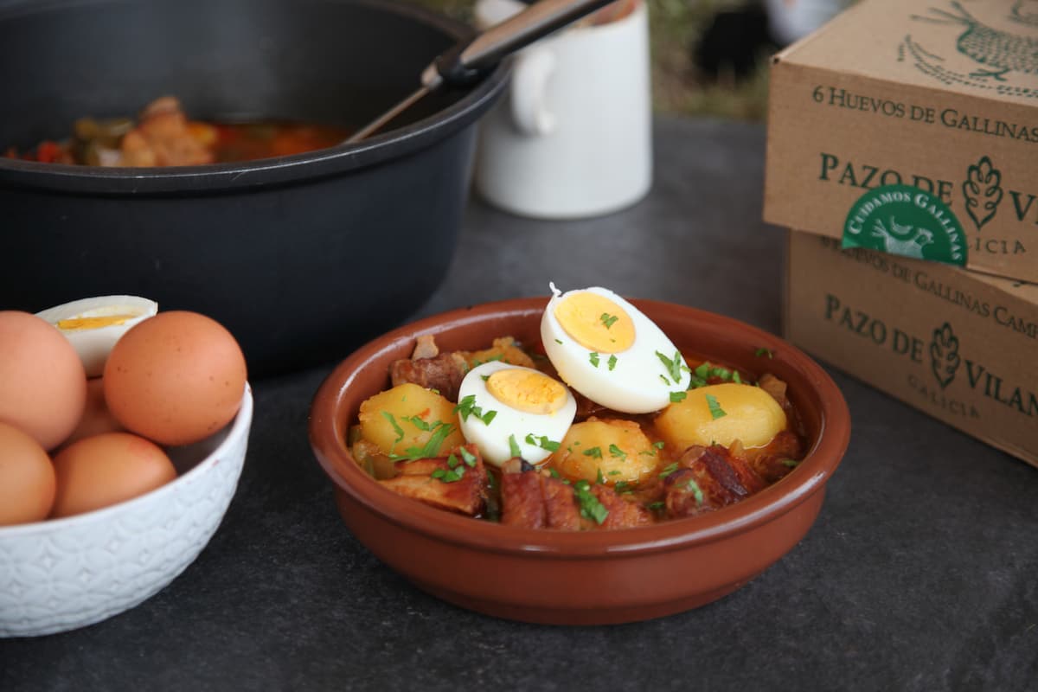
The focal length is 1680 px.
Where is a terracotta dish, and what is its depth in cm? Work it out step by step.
Location: (579, 555)
Endpoints: (334, 489), (824, 489)
Span in the image = 824 - 334 = 490 px
Real span ≈ 16.7 cm
Distance from the camera = focal length × real span / span in the image = 1680 × 16.7 / 490 = 57.3 cm
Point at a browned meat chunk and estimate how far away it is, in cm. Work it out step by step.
Location: (443, 482)
Endpoints: (379, 480), (487, 485)
Span in the image = √((487 - 379)² + (485 - 480)²) = 108 px
Real span ≈ 3.8 cm
Distance from the camera = focal length × real span / span in the image = 1680 × 3.8 / 108 = 59.1 cm
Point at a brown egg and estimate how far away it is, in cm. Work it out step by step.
Location: (176, 378)
Endpoints: (105, 395), (244, 360)
Span in the image = √((244 - 105)² + (395 - 360)²) = 143 px
Real span ≈ 4.9 cm
Distance from the camera = focal length × real span / span in the image = 1680 × 4.9 / 143 = 57.6 cm
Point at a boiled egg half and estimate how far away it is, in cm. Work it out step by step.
Location: (611, 350)
Endpoints: (547, 306), (683, 391)
Span in the image = √((683 - 547)² + (391 - 306)²) = 160 px
Real span ≈ 6.0 cm
Distance from the camera = focal length × real span / span in the image = 1680 × 6.0 / 160 = 63.0 cm
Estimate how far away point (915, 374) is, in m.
0.735
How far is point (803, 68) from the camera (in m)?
0.701
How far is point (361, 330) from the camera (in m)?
0.746
